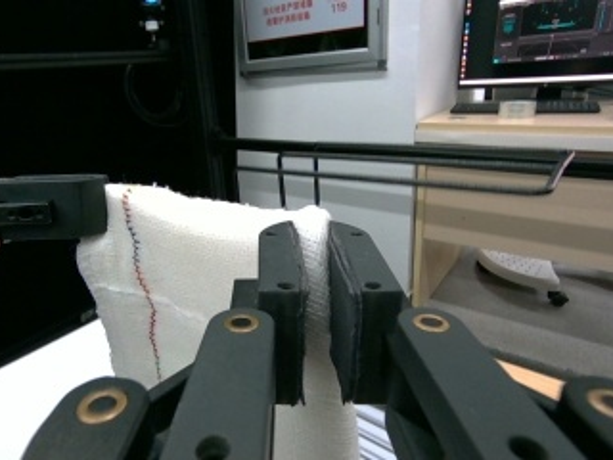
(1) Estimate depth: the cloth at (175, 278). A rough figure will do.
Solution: 16 cm
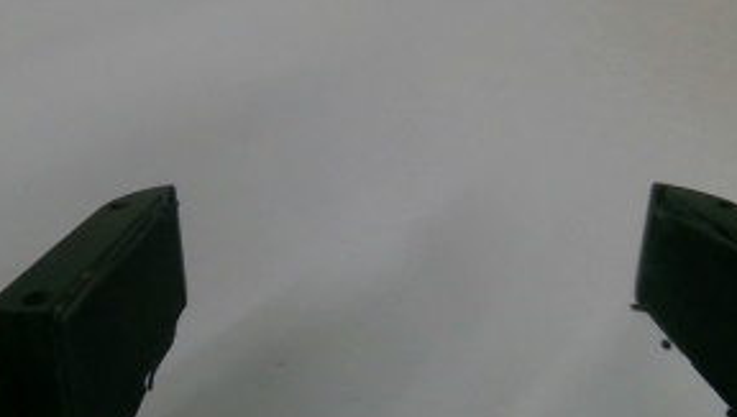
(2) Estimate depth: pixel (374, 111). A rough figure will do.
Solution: 18 cm
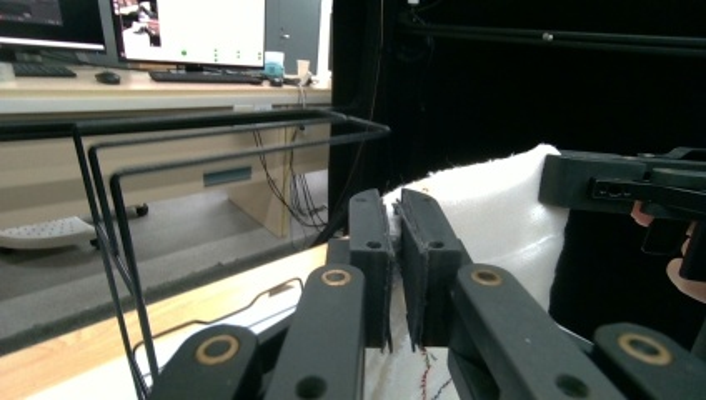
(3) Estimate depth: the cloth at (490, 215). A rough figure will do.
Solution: 16 cm
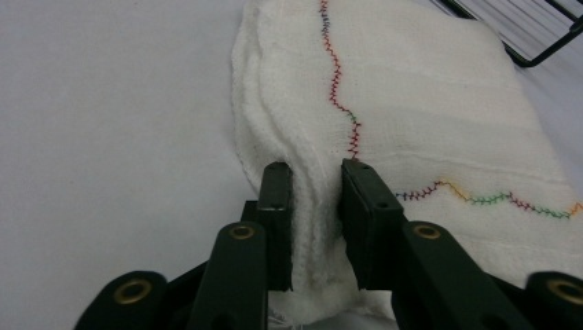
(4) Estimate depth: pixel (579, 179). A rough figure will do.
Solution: 15 cm
